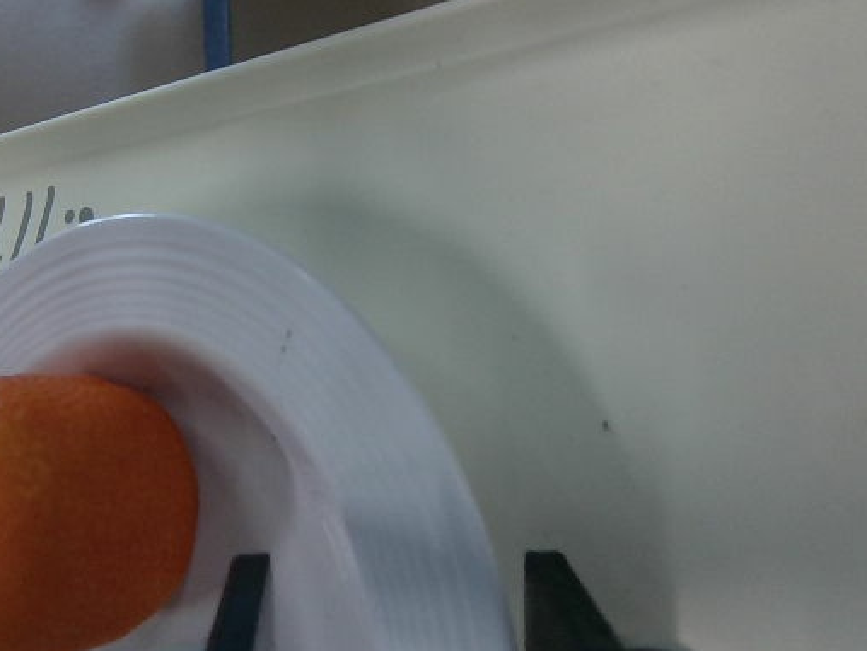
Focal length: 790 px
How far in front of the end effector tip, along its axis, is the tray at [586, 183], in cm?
~2.9 centimeters
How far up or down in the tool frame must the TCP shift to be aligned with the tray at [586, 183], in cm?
up by 8.4 centimeters
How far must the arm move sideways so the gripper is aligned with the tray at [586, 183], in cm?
right by 4.4 centimeters
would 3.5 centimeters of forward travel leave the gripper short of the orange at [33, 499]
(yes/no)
no
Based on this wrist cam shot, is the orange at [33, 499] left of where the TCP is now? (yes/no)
yes
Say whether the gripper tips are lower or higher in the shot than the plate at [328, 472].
lower
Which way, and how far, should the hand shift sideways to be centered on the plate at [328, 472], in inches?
left by 0.5 inches
